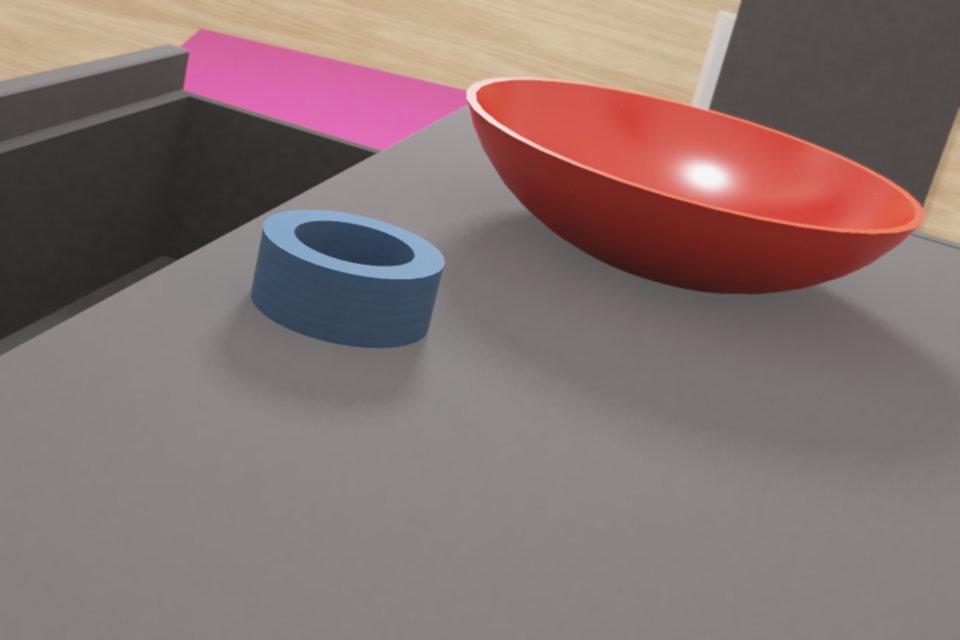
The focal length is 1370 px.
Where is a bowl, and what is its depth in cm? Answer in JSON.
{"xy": [691, 171], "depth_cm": 53.6}
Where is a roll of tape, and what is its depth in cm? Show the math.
Position in the image: (344, 288)
Edges: (257, 259), (435, 299)
Size in pixels = sqrt((435 - 257)^2 + (299 - 259)^2) = 182 px
Real size ≈ 4.6 cm
Depth = focal length * real size / size in pixels = 1370 * 4.6 / 182 = 34.6 cm
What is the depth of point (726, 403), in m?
0.37
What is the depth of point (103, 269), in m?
0.63
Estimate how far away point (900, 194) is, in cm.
48.2
